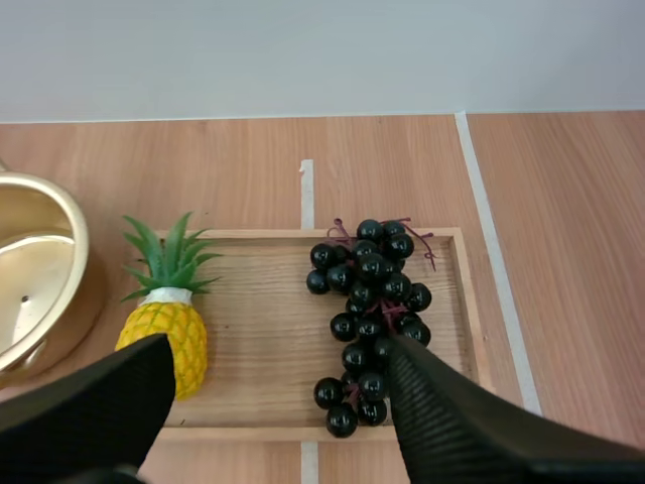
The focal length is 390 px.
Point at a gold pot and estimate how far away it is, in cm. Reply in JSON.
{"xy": [52, 277], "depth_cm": 33.1}
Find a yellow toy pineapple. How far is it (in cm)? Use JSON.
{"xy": [166, 312], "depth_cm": 25.9}
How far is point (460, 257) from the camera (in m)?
0.317
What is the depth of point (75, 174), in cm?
38.5
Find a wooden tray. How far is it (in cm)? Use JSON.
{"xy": [272, 345], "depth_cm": 30.0}
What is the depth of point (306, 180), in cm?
38.0
